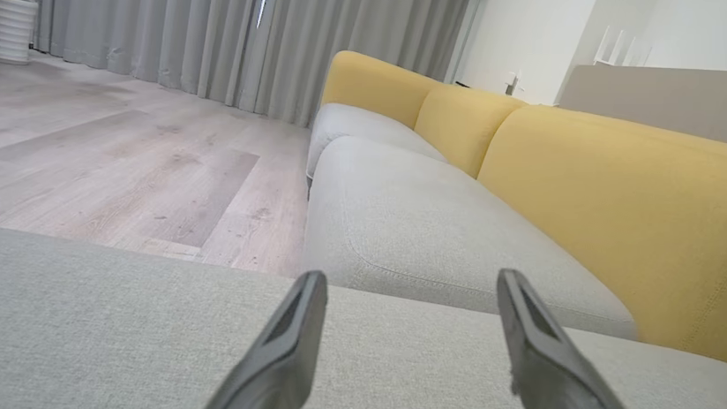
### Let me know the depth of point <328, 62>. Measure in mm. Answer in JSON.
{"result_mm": 3559}

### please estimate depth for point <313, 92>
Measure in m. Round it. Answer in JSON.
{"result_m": 3.61}

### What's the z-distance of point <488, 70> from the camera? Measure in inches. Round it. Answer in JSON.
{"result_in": 107}

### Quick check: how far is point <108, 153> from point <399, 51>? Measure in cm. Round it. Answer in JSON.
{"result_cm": 246}

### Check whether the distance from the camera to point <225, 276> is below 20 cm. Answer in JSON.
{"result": false}

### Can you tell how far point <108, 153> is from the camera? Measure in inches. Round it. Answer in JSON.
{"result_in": 68}

